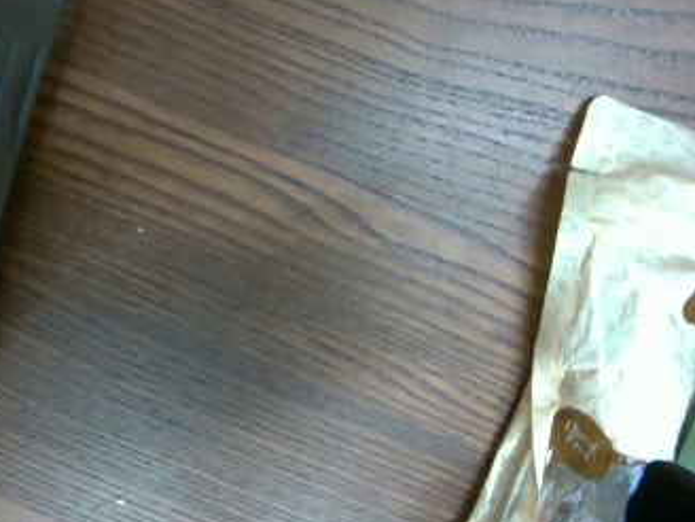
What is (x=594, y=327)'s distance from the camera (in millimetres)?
230

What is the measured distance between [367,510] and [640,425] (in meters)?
0.10

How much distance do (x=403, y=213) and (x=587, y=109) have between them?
2.73 inches

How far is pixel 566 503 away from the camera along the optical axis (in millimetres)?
254

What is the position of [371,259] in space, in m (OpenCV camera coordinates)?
(0.008, 0.000, 0.244)

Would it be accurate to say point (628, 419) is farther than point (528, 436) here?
No

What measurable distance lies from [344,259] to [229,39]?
0.08 m

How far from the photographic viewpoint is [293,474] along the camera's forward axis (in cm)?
25.7

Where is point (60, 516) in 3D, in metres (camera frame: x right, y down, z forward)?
(-0.111, 0.099, 0.254)

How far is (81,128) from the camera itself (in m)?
0.23

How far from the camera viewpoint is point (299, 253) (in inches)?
9.50

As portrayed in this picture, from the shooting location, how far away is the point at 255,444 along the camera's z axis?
9.99 inches

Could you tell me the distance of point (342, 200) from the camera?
23.9 centimetres

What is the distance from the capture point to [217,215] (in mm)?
236

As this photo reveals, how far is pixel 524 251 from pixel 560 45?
0.226 feet

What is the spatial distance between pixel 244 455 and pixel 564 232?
5.41 inches

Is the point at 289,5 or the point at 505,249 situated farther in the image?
the point at 505,249

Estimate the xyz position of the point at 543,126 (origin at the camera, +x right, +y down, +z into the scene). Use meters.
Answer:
(0.064, -0.045, 0.240)

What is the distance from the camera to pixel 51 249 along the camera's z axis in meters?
0.23

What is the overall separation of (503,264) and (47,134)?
0.539 feet
